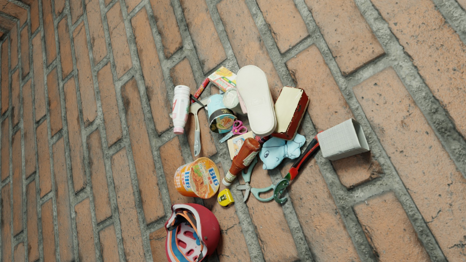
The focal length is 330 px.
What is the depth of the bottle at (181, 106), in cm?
135.5
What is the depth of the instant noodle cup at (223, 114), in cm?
126.2
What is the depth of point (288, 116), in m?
1.047
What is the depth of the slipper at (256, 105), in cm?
109.5
